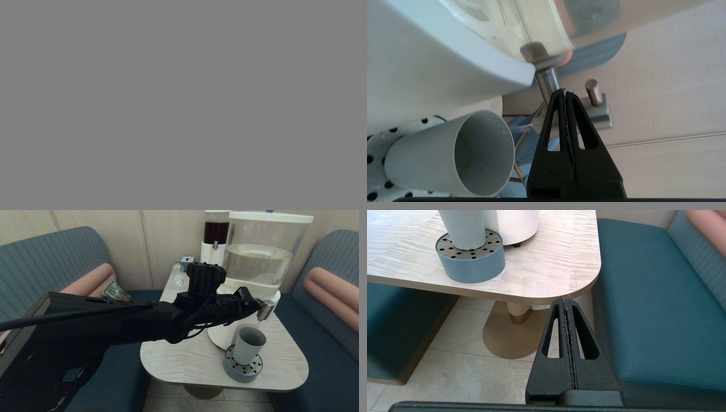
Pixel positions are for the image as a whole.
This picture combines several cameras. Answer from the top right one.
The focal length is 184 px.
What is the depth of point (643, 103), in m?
0.959
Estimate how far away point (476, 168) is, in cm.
20.2
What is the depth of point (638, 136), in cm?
103.2
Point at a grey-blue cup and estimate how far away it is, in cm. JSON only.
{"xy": [451, 157], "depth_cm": 13.6}
